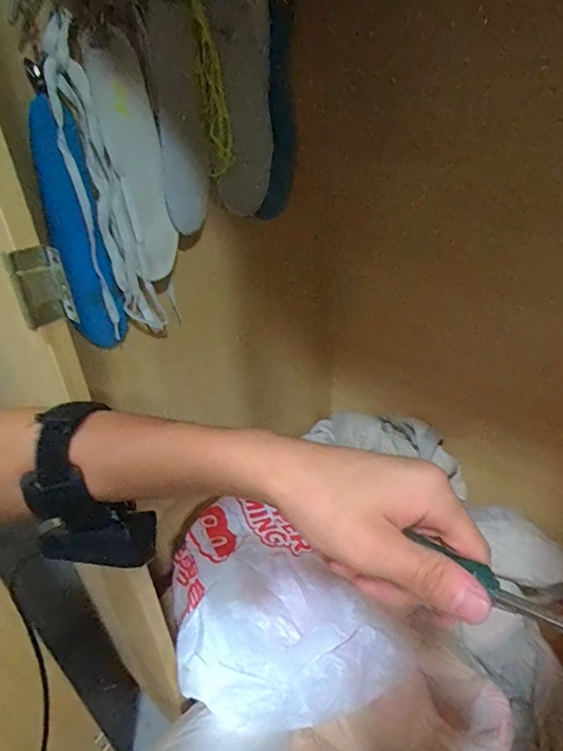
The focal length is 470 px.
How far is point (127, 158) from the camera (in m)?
0.518
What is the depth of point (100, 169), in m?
0.490
